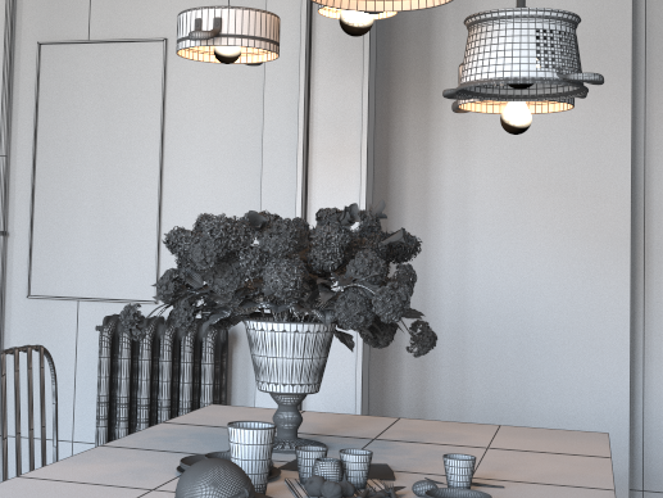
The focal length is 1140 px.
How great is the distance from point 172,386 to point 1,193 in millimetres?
1386

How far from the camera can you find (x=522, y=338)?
16.7 ft

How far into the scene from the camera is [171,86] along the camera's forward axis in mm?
5639

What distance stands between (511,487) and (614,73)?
2.87 m

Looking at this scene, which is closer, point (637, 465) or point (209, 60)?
point (209, 60)

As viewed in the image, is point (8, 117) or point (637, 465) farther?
point (8, 117)

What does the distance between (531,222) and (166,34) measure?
6.69ft

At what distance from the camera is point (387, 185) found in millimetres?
5224

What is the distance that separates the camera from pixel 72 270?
5.74 m

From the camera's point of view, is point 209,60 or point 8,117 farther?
point 8,117

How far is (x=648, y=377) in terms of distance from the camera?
514 cm

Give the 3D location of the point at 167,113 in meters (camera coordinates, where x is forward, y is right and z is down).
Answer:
(5.64, -0.82, -0.68)

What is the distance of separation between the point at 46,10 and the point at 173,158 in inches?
42.1

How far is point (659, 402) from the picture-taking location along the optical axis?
5134mm

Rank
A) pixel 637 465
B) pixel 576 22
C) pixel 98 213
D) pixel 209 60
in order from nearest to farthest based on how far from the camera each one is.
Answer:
1. pixel 576 22
2. pixel 209 60
3. pixel 637 465
4. pixel 98 213

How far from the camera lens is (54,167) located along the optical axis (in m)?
5.76

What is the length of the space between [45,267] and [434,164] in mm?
2073

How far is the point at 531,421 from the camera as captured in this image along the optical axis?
16.7 feet

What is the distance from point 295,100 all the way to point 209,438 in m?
2.57

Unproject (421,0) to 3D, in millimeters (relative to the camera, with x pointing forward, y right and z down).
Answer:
(2465, 195, -539)

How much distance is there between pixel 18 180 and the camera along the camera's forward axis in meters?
5.82

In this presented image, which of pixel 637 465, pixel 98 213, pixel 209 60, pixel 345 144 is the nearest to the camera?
pixel 209 60

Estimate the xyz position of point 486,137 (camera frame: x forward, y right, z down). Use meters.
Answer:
(5.13, 0.69, -0.50)
